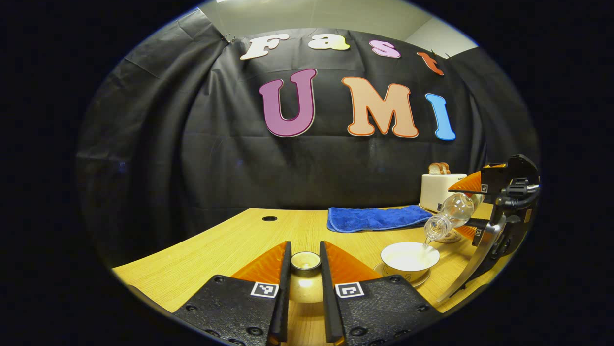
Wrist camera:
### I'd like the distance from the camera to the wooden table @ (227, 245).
From the lens, the wooden table @ (227, 245) is about 26.1 cm away.

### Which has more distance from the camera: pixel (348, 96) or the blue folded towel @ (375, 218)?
Measured from the camera, the farther of the blue folded towel @ (375, 218) and pixel (348, 96) is pixel (348, 96).

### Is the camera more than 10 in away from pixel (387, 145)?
Yes

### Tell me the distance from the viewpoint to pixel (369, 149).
From where the picture was taken, pixel (369, 149) is about 57.6 cm away.

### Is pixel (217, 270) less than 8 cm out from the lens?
No

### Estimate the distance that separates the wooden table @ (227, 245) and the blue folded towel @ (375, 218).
The segment joining the wooden table @ (227, 245) and the blue folded towel @ (375, 218) has a length of 38.6 cm.

